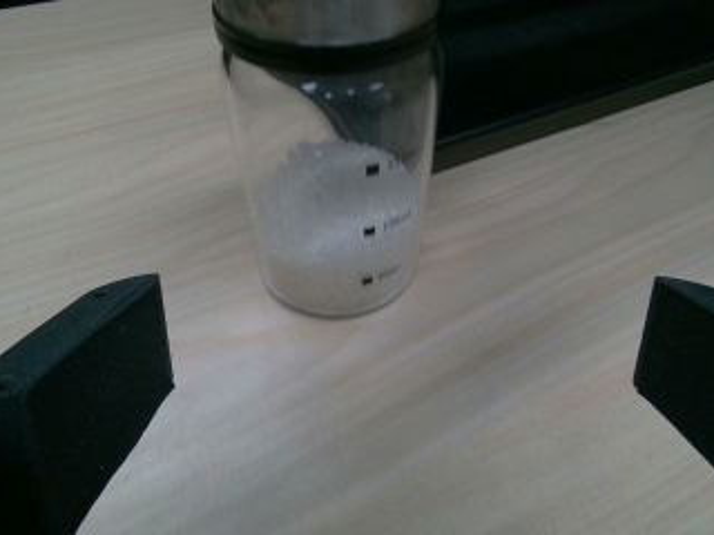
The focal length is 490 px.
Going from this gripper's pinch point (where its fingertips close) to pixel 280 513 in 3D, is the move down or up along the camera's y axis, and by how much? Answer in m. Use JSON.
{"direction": "down", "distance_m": 0.059}

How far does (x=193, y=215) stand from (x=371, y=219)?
0.10m

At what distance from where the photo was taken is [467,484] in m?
0.14

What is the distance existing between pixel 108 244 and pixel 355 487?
0.14 metres

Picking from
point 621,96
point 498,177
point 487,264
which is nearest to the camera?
point 487,264

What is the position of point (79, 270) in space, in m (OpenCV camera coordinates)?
(-0.108, 0.001, 0.188)

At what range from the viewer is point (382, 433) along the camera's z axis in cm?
14.5

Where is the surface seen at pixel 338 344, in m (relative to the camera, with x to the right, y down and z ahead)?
(-0.007, 0.026, 0.166)

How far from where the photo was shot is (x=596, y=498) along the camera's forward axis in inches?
5.22

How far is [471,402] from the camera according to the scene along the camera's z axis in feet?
0.50

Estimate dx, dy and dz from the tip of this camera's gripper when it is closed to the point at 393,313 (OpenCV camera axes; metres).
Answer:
(0.004, 0.009, 0.062)

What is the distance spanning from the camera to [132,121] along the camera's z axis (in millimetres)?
261

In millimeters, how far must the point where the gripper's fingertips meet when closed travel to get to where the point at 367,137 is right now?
50

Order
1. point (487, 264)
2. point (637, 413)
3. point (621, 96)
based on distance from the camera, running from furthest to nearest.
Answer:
point (621, 96)
point (487, 264)
point (637, 413)

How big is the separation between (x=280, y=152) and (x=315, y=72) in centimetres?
2.7

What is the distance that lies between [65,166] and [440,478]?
22.1 cm

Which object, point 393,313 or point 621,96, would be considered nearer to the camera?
point 393,313

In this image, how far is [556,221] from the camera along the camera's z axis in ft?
0.69

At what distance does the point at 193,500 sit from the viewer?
13.2 centimetres

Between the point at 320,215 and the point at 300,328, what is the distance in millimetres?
44

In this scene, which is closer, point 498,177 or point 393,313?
point 393,313

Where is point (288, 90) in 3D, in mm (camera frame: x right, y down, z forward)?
(-18, -47, 127)

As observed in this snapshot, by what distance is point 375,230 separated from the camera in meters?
0.16

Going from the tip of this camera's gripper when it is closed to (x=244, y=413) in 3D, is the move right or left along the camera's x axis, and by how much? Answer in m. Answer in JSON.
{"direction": "left", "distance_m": 0.044}

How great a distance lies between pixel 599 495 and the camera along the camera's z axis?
133 mm

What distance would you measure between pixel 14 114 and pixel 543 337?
29.4cm

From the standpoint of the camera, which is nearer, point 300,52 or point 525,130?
point 300,52
